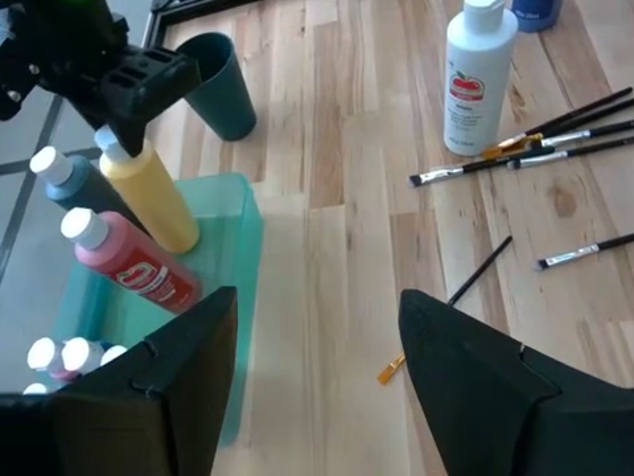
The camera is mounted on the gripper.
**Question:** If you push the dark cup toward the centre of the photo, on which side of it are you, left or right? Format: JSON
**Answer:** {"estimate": "left"}

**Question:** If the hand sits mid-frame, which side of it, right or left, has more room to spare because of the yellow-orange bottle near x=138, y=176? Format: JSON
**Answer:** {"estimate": "right"}

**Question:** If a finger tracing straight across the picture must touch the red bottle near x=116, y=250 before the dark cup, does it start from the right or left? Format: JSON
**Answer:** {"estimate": "left"}

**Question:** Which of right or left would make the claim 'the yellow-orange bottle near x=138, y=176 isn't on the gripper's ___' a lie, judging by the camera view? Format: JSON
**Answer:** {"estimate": "left"}

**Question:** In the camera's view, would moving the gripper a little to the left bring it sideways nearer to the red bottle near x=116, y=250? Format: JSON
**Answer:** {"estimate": "yes"}

